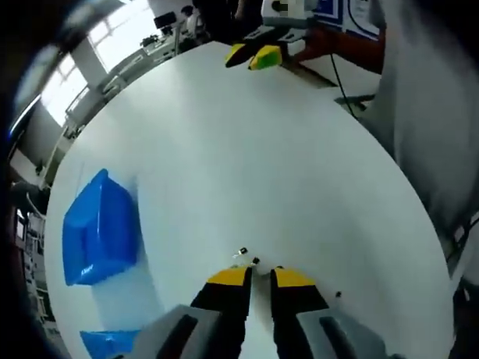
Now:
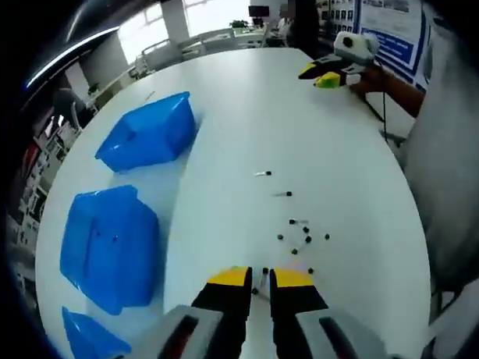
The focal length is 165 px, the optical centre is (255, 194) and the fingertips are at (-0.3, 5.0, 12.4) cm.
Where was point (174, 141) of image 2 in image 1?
[121, 236]
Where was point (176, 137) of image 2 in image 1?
[120, 229]
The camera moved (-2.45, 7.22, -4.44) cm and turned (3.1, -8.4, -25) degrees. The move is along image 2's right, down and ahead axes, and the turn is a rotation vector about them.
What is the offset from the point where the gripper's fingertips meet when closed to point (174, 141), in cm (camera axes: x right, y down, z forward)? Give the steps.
Same point in image 1: (121, 236)
Lens distortion: too large to triangulate
Estimated depth: about 19.2 cm
Right of the camera: about -10.9 cm
Down from the camera: about -7.0 cm
From the fingertips = (right, down, depth) - fingertips = (-10.9, -7.0, 19.2) - (-0.3, 5.0, 12.4) = (-10.6, -12.0, 6.8) cm
Between the fingers? no
